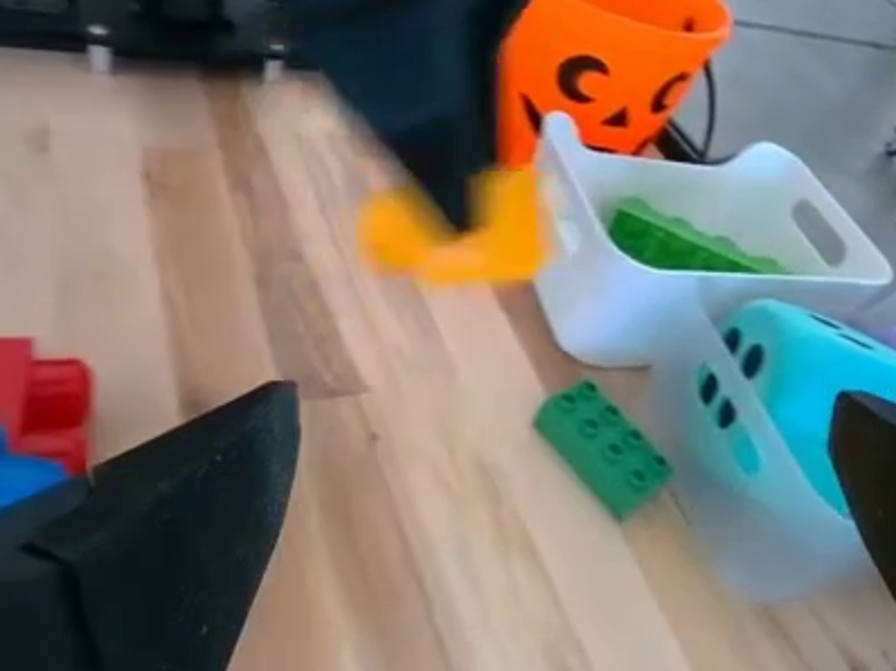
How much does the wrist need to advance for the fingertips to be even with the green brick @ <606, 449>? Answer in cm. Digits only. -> 19.6
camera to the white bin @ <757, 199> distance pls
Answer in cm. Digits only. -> 50.4
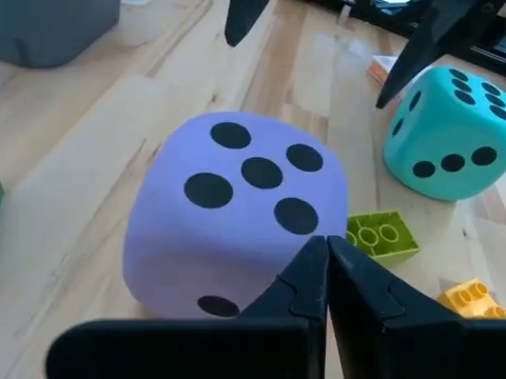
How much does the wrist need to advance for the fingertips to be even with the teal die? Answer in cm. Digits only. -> 14.8
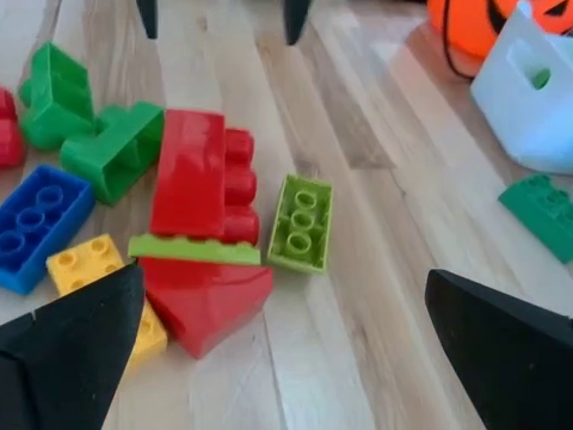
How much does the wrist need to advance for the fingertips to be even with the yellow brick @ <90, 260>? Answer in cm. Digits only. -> 7.3
